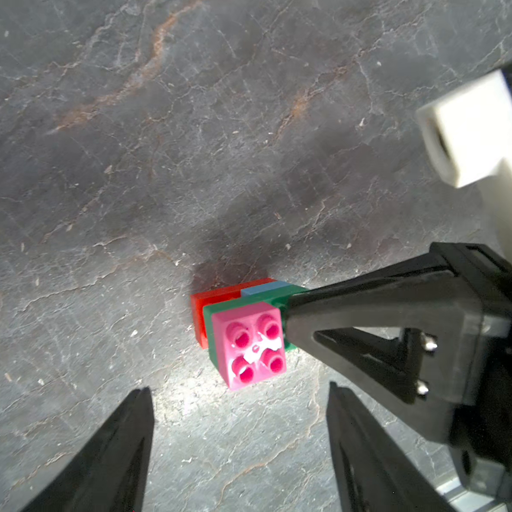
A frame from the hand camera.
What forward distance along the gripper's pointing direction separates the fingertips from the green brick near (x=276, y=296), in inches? Roughly 3.1 in ahead of the tips.
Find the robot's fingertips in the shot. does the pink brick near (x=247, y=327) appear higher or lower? In the shot, the pink brick near (x=247, y=327) appears higher than the robot's fingertips.
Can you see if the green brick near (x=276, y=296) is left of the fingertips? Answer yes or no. No
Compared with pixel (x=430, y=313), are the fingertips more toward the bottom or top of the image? The fingertips are closer to the bottom edge than pixel (x=430, y=313).
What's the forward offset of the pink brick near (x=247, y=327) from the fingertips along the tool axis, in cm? The pink brick near (x=247, y=327): 5.3 cm.
